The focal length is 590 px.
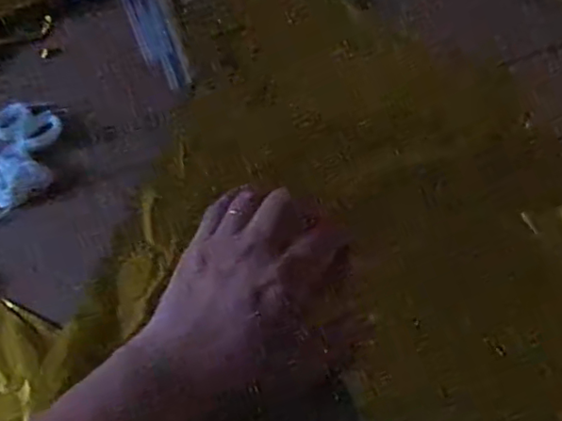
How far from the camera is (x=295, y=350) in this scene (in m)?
0.332

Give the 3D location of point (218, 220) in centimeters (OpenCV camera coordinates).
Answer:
(-3.6, 0.6, 33.8)

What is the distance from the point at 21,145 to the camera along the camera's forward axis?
1.321ft

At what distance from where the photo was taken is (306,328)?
33.8 cm

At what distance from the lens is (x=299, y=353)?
33.3 cm

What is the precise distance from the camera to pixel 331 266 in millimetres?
354

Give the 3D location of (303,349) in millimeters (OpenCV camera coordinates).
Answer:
(13, 79, 334)

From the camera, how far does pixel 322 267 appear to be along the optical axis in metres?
0.350

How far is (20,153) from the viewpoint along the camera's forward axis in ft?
1.310

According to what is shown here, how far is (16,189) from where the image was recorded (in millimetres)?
387

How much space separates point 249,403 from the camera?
31.3cm
